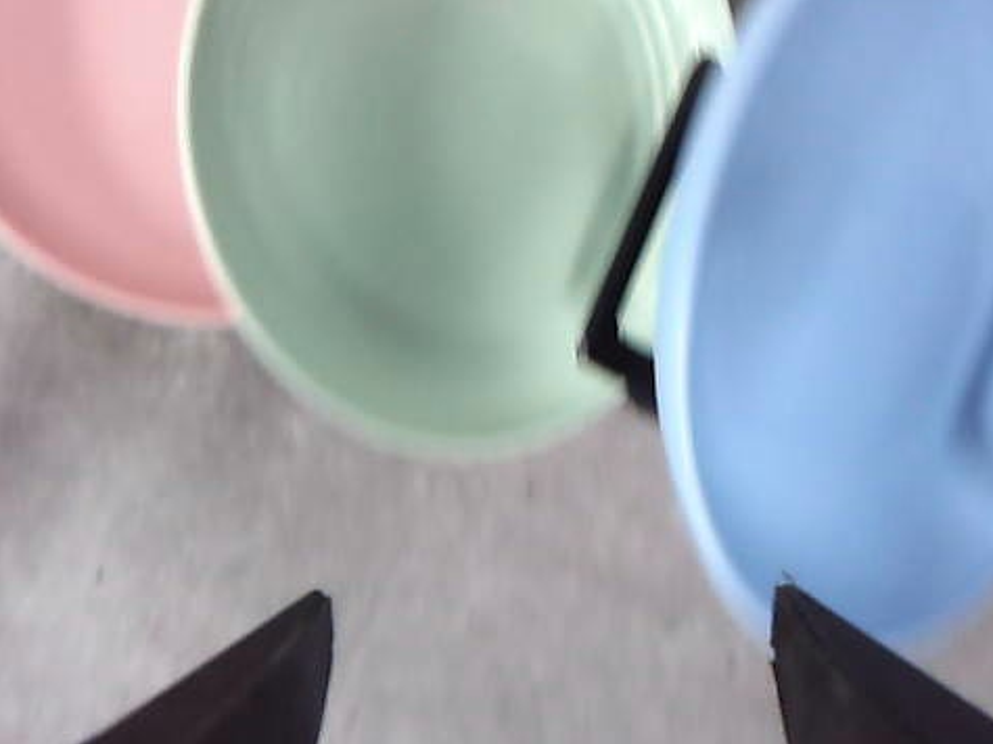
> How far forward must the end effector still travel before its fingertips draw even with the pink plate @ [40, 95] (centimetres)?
25.9 centimetres more.
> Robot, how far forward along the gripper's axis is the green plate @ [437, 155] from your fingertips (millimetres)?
Close to 213 millimetres.
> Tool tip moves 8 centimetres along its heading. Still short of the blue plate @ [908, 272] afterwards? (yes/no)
Yes.
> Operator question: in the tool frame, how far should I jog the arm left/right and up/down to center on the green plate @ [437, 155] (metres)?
You'd move 0.037 metres left and 0.033 metres up.
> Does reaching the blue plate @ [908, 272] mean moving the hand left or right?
The blue plate @ [908, 272]? right.
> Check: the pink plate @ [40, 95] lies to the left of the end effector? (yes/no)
Yes.
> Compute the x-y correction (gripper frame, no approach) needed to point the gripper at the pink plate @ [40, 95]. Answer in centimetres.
Shift 18.5 centimetres left and 4.9 centimetres up.
